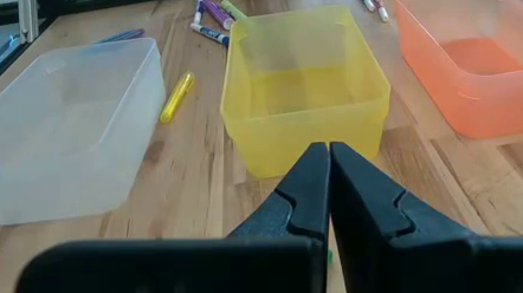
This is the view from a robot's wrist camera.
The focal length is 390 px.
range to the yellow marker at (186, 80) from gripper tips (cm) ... 36
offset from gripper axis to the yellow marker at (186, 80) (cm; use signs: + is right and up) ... (-13, -9)
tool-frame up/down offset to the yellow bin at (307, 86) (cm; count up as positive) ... -8
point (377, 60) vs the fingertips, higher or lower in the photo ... higher
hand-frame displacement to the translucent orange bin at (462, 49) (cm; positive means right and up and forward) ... (18, -5, 34)
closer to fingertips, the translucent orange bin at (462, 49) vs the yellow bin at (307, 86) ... yellow bin
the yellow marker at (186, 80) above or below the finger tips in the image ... above
